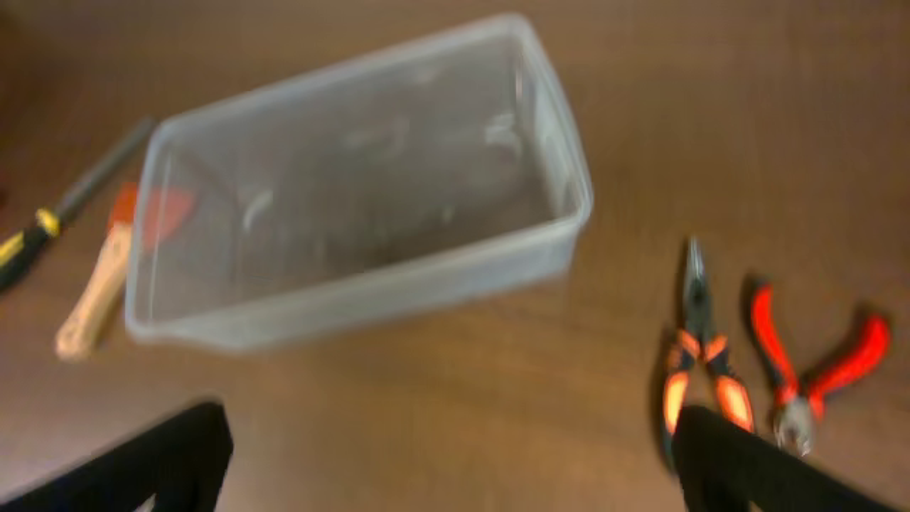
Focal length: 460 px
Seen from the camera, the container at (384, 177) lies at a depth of 0.435 m.
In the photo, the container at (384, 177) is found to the left of the gripper.
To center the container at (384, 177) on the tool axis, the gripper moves 0.065 m to the left and 0.043 m down.
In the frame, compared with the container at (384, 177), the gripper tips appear lower.
